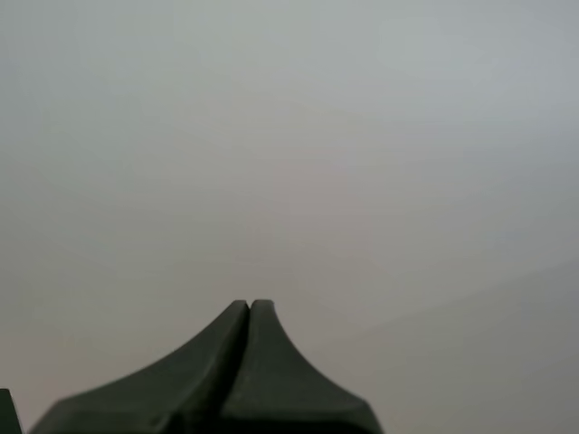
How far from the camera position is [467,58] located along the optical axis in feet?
1.158

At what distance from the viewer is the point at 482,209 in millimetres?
365

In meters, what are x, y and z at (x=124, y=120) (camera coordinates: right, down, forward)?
(-0.204, -0.122, 0.425)

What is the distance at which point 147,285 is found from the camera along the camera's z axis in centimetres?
45.4

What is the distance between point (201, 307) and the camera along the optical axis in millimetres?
444

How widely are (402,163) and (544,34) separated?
0.180 m

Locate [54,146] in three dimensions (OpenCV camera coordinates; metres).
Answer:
(-0.307, -0.097, 0.450)

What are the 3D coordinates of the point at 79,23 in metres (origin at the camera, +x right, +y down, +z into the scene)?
(-0.258, -0.239, 0.422)

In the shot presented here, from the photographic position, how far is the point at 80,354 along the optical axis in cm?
49.8

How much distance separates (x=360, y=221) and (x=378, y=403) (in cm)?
22.2

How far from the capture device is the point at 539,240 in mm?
359

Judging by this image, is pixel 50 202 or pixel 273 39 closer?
pixel 273 39

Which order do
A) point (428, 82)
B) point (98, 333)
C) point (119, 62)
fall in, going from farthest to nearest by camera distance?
point (98, 333)
point (119, 62)
point (428, 82)

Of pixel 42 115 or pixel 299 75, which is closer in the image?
pixel 299 75

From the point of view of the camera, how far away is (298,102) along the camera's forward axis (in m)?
0.384

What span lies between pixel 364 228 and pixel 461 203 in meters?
0.105

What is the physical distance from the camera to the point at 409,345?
15.70 inches

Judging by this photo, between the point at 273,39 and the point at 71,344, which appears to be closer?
the point at 273,39

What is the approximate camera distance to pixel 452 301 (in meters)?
0.382

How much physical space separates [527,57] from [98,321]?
601 mm

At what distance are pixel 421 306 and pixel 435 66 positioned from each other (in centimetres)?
25.7

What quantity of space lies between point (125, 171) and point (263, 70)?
0.690 ft

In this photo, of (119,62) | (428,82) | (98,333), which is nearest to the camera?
(428,82)
